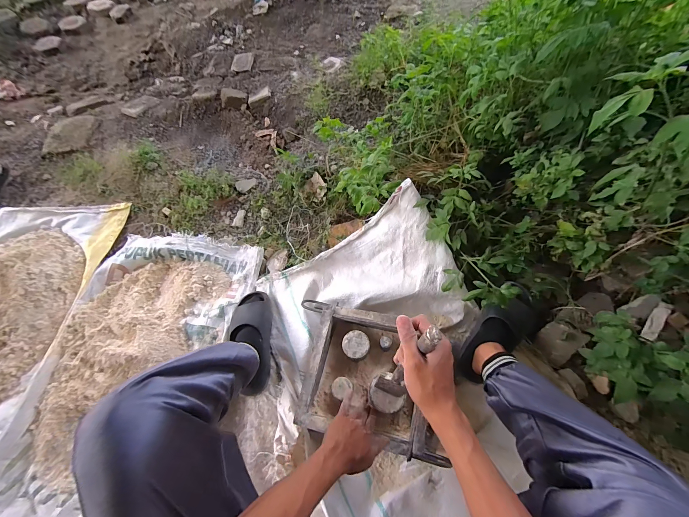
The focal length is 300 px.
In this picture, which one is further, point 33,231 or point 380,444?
point 33,231

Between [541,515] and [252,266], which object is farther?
[252,266]

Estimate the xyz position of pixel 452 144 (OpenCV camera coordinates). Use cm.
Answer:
(30.1, -31.7, 82.1)

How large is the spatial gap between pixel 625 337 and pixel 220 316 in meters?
0.849

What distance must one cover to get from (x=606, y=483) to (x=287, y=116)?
128.0 cm

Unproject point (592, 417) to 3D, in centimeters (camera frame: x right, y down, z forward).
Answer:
(31.5, 20.1, 37.5)

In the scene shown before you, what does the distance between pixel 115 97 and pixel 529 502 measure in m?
2.514

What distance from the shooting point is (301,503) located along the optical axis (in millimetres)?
331

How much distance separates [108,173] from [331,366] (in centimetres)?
109.3

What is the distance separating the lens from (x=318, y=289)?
0.792 metres

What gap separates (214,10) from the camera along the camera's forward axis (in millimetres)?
1634

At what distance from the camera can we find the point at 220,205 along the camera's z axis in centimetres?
100.5

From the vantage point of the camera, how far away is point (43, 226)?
983mm

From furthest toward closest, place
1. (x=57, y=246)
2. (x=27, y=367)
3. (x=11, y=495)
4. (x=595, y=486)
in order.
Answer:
(x=57, y=246) → (x=27, y=367) → (x=11, y=495) → (x=595, y=486)

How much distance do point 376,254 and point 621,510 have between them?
1.875 ft

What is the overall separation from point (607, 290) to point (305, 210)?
2.729ft

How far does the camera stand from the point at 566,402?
0.414 metres

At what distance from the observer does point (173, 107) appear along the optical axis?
50.27 inches

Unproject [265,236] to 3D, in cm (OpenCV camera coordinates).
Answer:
(-25.2, -7.0, 93.9)

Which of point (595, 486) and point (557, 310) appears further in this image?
point (557, 310)

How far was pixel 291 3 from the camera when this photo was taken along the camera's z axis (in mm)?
1586

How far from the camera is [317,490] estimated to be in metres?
0.364

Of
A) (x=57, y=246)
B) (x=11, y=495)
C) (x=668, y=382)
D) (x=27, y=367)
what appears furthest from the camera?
(x=57, y=246)
